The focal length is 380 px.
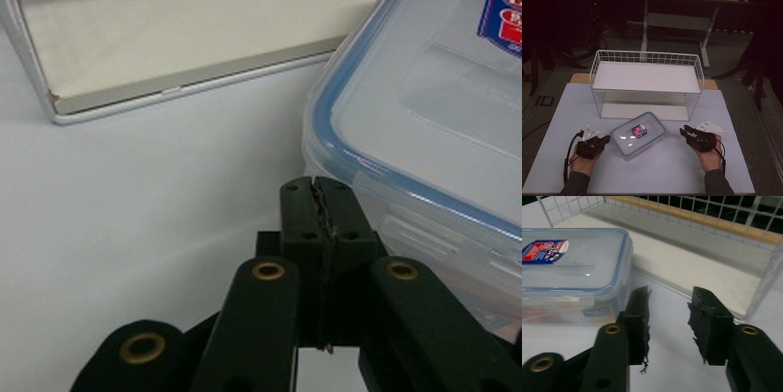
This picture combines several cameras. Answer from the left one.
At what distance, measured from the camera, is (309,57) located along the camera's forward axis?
0.729ft

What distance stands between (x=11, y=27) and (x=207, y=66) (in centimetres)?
10.2

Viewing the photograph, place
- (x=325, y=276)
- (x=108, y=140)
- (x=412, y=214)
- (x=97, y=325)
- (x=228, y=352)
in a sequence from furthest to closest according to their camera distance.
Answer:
1. (x=108, y=140)
2. (x=97, y=325)
3. (x=412, y=214)
4. (x=325, y=276)
5. (x=228, y=352)

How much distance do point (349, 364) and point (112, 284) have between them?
91 millimetres

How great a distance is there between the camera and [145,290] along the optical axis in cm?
14.3

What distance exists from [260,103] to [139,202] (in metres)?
0.083

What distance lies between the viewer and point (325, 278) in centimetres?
8.0

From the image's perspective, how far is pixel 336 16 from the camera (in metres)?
0.234

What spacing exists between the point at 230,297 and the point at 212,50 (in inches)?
6.61

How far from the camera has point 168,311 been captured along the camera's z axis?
13.9cm

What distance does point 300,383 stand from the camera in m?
0.129

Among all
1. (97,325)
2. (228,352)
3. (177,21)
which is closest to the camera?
(228,352)

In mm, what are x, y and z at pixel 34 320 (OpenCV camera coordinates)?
(-78, 43, 134)

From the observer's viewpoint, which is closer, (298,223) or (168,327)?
(168,327)

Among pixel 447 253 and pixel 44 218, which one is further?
pixel 44 218

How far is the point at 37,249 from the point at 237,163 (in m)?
0.088

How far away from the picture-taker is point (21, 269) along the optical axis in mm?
143

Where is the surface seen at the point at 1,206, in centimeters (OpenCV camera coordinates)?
(-10.4, 0.4, 15.7)

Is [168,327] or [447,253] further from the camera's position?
[447,253]

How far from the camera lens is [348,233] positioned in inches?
3.20

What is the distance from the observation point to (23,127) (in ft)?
0.593

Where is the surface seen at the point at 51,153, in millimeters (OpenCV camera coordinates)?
(-93, -19, 174)

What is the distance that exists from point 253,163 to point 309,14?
0.113 meters
